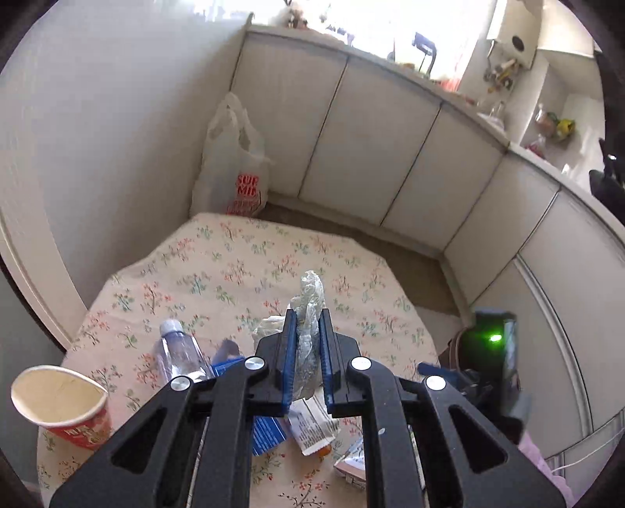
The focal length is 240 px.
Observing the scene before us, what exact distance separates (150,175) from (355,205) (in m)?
0.840

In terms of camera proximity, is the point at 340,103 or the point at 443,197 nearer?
the point at 340,103

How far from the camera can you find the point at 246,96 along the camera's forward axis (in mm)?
766

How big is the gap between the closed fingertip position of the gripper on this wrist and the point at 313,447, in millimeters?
200

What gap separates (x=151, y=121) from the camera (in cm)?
42.2

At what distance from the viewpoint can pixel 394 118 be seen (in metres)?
0.783

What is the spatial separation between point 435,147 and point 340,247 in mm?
686

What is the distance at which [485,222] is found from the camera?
34.45 inches

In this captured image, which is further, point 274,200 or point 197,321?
point 274,200

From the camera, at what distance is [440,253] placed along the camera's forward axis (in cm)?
118.4

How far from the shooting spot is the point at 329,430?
9.04 inches

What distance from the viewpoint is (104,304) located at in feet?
0.890

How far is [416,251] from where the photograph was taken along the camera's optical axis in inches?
47.58

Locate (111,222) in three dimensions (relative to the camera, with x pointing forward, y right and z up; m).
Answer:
(0.413, -0.452, 0.083)

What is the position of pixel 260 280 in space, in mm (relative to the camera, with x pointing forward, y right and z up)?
(419, -84, -38)

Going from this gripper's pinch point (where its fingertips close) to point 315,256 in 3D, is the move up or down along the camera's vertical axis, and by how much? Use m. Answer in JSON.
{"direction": "up", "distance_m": 0.041}

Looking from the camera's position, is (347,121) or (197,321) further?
(347,121)

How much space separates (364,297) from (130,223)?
59.6 cm

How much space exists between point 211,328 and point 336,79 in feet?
2.942

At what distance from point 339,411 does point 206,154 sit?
88.0cm

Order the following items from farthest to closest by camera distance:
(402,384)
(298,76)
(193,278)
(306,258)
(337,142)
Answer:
1. (337,142)
2. (298,76)
3. (306,258)
4. (193,278)
5. (402,384)

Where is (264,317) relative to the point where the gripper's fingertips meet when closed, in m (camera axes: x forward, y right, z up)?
(0.236, -0.069, -0.056)

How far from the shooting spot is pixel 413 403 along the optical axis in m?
0.060

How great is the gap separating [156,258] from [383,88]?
91.7 centimetres

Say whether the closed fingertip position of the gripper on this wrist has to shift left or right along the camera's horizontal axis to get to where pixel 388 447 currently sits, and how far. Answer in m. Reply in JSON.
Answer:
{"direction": "right", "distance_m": 0.019}

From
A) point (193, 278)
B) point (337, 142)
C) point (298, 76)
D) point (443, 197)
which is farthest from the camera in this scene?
point (443, 197)

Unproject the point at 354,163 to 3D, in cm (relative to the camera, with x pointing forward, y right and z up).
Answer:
(93.1, 19.1, 39.6)
